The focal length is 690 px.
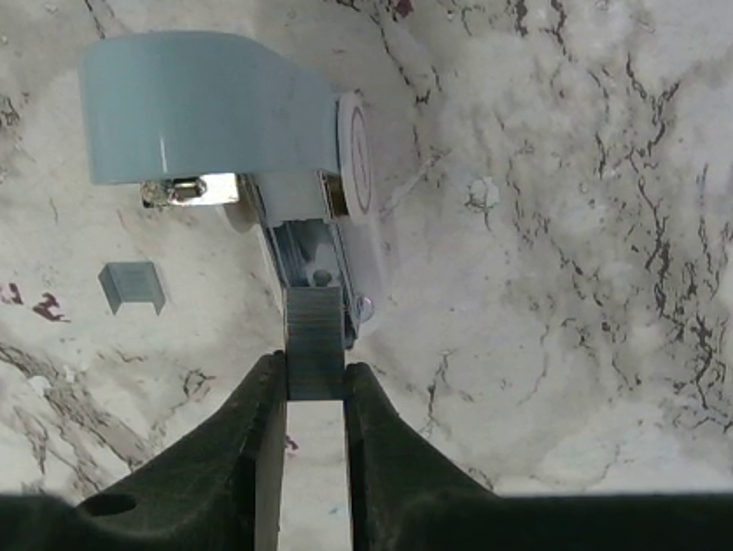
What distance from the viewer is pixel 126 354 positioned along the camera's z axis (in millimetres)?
196

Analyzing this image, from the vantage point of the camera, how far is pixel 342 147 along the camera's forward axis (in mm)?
127

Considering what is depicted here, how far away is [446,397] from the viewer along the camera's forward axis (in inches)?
7.64

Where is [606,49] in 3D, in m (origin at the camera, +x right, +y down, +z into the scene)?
(0.046, -0.043, 0.132)

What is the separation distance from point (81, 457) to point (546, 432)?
0.501ft

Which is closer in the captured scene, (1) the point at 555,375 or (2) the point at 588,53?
(2) the point at 588,53

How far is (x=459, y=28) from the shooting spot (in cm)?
13.2

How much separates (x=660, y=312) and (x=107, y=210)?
0.449ft

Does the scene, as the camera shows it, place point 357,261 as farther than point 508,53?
Yes

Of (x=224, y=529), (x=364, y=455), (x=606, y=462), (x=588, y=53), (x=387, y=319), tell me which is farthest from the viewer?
(x=606, y=462)

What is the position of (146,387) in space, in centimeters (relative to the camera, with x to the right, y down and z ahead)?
(-6.6, 3.4, 20.4)

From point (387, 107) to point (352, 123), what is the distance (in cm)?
1.3

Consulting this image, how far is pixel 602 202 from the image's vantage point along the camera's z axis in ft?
0.50

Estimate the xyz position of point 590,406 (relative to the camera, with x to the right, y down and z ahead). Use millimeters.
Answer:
(62, 36, 190)

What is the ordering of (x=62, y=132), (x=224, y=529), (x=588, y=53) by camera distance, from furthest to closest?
1. (x=62, y=132)
2. (x=588, y=53)
3. (x=224, y=529)

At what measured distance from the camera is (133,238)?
170 mm

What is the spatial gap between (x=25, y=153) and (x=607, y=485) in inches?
7.36

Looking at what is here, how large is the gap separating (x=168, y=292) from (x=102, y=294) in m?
0.02

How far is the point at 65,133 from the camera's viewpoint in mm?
154

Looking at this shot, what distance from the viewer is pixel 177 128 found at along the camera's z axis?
7.9cm

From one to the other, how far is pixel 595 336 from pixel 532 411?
0.105 feet

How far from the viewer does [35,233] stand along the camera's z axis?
17.2 cm

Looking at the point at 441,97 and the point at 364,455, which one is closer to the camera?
the point at 364,455
